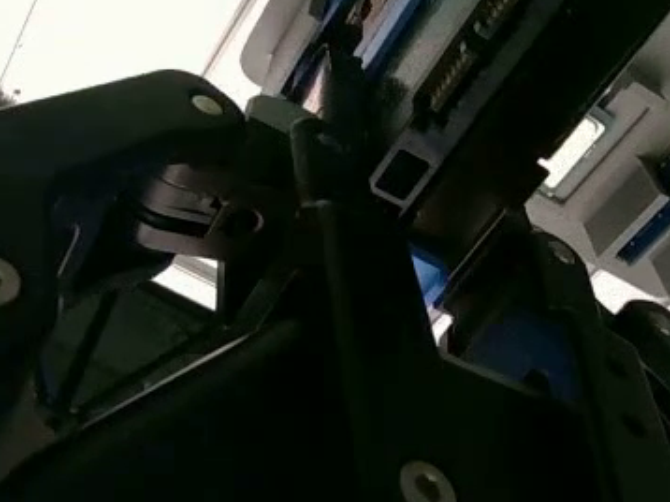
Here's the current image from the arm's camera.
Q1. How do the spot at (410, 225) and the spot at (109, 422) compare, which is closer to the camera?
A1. Of the spot at (410, 225) and the spot at (109, 422), the lower depth value goes to the spot at (109, 422).

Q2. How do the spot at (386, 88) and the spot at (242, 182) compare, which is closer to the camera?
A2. Of the spot at (386, 88) and the spot at (242, 182), the lower depth value goes to the spot at (242, 182).

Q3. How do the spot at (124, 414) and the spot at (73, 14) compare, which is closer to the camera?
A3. Of the spot at (124, 414) and the spot at (73, 14), the lower depth value goes to the spot at (124, 414).

